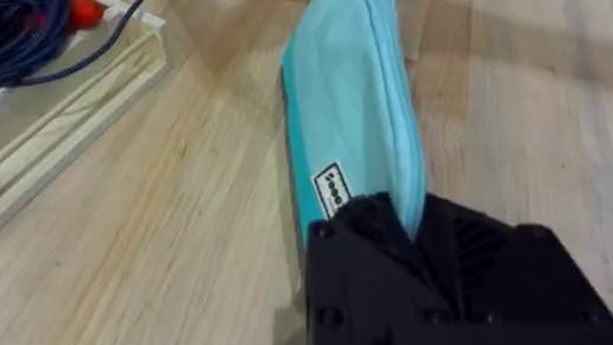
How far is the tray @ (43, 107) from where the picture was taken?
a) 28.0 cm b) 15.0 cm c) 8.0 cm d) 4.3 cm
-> a
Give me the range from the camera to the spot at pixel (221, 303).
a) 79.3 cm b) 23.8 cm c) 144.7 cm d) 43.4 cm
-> b
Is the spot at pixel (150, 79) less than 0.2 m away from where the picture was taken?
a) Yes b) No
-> b
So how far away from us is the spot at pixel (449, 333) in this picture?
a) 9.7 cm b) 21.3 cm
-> a
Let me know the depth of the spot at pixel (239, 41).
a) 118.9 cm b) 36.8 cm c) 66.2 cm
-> b
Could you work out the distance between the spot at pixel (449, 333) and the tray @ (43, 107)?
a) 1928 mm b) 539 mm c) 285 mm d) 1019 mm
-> c
